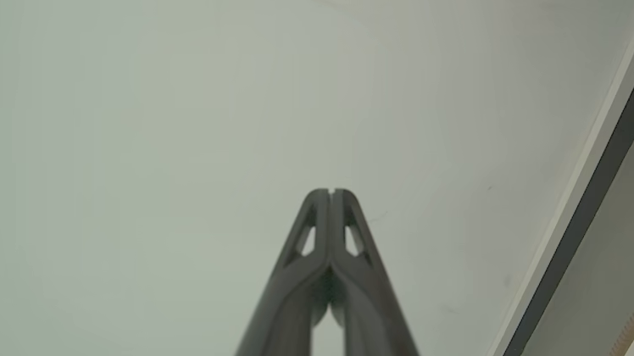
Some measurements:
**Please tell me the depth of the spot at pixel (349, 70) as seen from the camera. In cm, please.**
53.5

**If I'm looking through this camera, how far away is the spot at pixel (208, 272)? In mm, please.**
708

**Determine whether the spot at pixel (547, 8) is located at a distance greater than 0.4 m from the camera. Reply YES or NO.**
YES.

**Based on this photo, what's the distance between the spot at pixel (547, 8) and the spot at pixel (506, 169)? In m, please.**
0.229

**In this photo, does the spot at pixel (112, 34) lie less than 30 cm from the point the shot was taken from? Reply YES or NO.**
NO.

